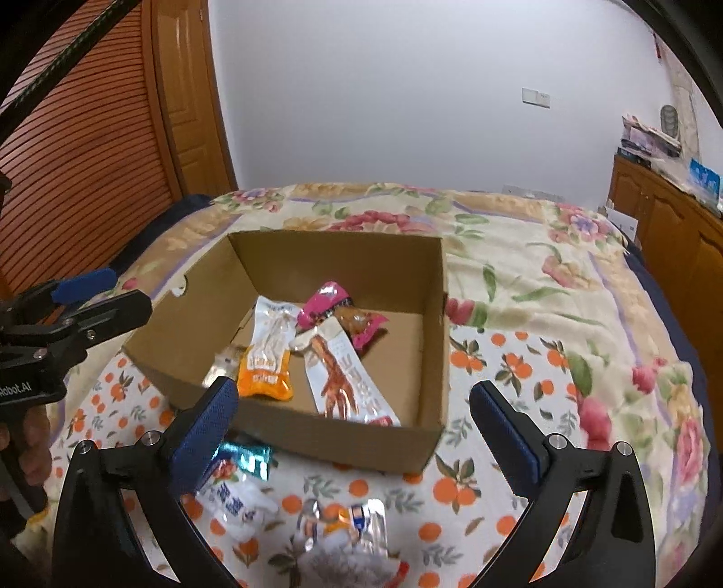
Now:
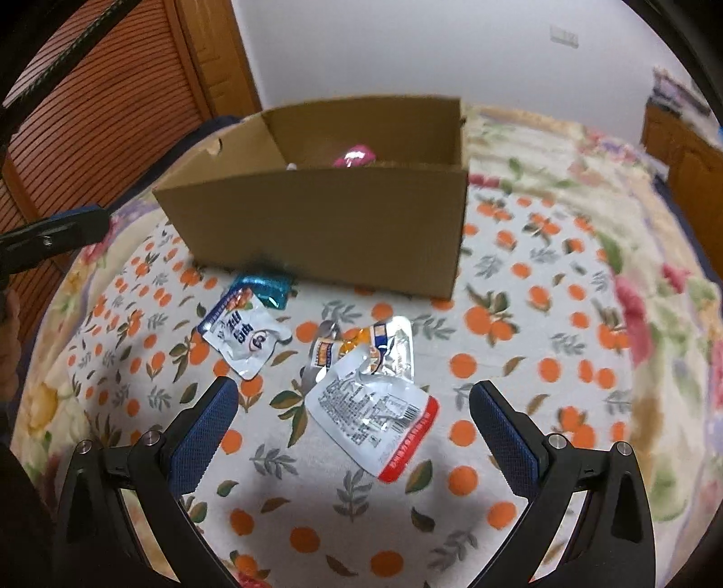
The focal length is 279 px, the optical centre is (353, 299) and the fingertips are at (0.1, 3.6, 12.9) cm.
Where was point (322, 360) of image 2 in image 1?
[309, 534]
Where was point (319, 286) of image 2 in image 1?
[299, 459]
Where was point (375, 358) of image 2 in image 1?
[354, 535]
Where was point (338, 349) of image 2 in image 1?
[322, 530]
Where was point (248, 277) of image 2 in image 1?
[229, 444]
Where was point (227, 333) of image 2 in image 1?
[218, 500]
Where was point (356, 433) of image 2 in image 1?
out of view
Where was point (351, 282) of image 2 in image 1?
[329, 460]
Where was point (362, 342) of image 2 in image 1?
[343, 527]
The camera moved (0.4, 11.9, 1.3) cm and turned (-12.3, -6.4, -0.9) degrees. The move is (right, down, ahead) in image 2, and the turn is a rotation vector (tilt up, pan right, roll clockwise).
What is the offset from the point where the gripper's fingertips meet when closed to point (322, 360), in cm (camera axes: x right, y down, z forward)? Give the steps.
Match in image 1: (309, 534)
Lens distortion: too large to triangulate
Estimated depth ≈ 21.2 cm
Right of the camera ≈ -2.5 cm
Down from the camera ≈ 4.7 cm
Offset = (right, down, depth) - fingertips = (-2.5, 4.7, 21.2) - (0.1, 3.6, 12.9) = (-2.6, 1.1, 8.3) cm
Would closing now pinch that exact spot? no
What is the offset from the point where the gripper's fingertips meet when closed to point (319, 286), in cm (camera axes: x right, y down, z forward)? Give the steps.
Match in image 1: (299, 459)
Lens distortion: too large to triangulate
Estimated depth ≈ 27.0 cm
Right of the camera = (x - centre x) · depth / focal length = (319 - 353) · 27.0 / 279 = -3.3 cm
Down from the camera = (y - centre y) · depth / focal length = (286 - 299) · 27.0 / 279 = -1.3 cm
Offset = (right, down, depth) - fingertips = (-3.3, -1.3, 27.0) - (0.1, 3.6, 12.9) = (-3.4, -4.9, 14.1) cm
Would closing now pinch that exact spot? no
